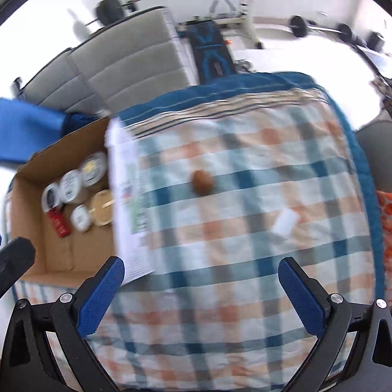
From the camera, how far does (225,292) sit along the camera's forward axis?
260 millimetres

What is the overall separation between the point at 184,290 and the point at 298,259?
0.191 metres

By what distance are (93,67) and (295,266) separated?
29.98 inches

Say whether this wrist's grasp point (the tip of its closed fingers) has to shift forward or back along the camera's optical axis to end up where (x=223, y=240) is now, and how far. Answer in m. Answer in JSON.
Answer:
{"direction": "forward", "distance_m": 0.150}

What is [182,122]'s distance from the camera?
0.322 m

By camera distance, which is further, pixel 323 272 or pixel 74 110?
pixel 74 110

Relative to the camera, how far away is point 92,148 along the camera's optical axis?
30.3 cm

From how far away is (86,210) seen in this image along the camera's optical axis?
31.6 centimetres

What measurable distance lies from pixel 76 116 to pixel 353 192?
1052mm

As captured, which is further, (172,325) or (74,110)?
(74,110)

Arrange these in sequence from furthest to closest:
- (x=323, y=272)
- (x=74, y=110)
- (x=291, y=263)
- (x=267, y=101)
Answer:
(x=74, y=110)
(x=267, y=101)
(x=323, y=272)
(x=291, y=263)

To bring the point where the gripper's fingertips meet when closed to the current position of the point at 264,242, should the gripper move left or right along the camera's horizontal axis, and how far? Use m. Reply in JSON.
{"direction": "right", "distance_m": 0.101}

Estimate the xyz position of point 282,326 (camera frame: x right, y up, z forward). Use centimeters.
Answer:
(14.6, -22.0, 22.8)

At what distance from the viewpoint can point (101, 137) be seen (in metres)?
0.280

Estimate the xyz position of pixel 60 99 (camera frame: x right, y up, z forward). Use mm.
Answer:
(-649, 473, 619)

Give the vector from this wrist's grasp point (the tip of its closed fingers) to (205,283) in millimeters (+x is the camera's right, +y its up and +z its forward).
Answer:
(10, -95, 141)

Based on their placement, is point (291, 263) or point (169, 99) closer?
point (291, 263)

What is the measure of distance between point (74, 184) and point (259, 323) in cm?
42.0

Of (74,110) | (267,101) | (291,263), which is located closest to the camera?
(291,263)

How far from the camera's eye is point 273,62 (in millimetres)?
1117

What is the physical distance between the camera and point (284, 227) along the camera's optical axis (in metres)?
0.261

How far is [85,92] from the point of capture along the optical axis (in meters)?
0.633

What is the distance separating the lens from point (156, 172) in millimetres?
321

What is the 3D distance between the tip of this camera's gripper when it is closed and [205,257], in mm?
159

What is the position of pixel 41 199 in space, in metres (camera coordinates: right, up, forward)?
(-0.402, -0.002, 0.357)

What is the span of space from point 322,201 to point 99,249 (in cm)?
41.0

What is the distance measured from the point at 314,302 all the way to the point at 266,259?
0.214m
